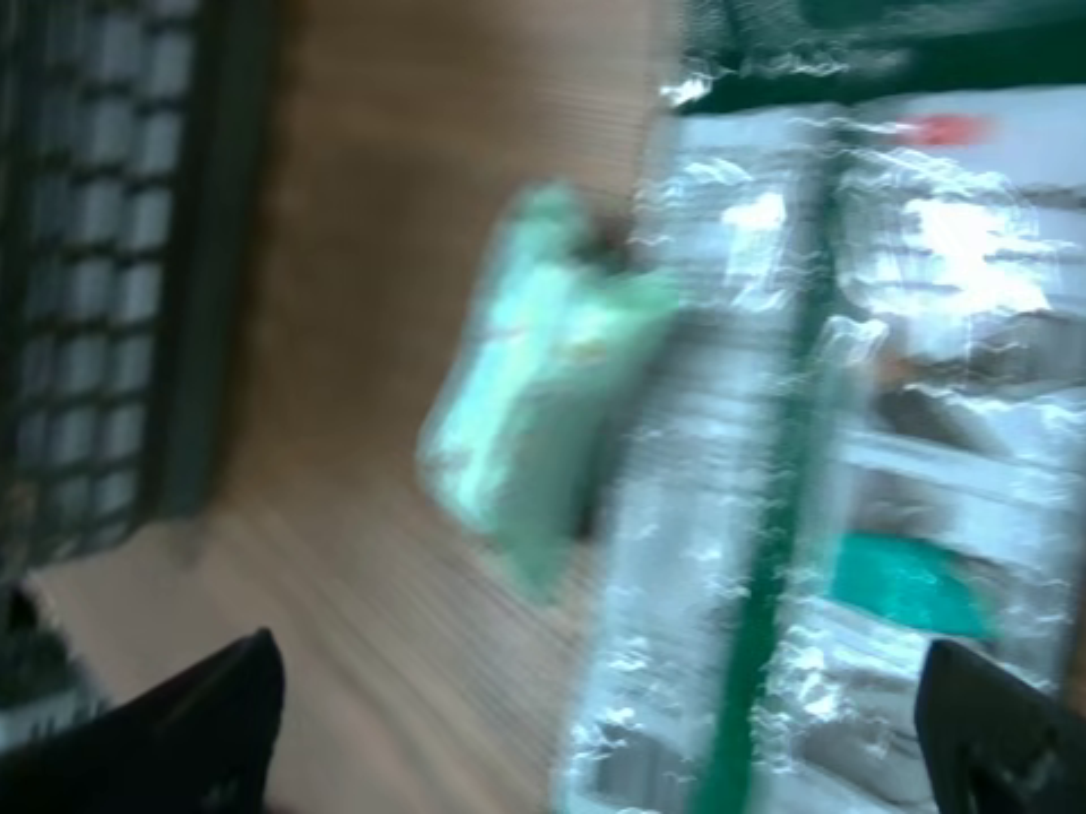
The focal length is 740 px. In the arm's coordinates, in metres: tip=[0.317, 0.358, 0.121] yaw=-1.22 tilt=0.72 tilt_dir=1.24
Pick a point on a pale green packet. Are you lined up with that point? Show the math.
Pale green packet: at (569, 324)
Spot straight below the gripper: (856, 538)
Gap right in the picture ≈ -0.073 m
Gap up in the picture ≈ 0.057 m
Picture right, in the arm's axes = (cos(yaw), sin(yaw)) = (cos(-1.22), sin(-1.22)) = (0.344, -0.939)
Picture up, in the arm's axes = (-sin(yaw), cos(yaw)) = (0.939, 0.344)
Move = gap right * picture right + gap up * picture up = -0.073 * (0.344, -0.939) + 0.057 * (0.939, 0.344) = (0.028, 0.088) m
Target = tip + move = (0.317, 0.358) + (0.028, 0.088) = (0.345, 0.446) m
Distance to move = sqrt(0.028^2 + 0.088^2) = 0.092 m
Lined up (within 0.02 m)? 0.092 >= 0.02, so no
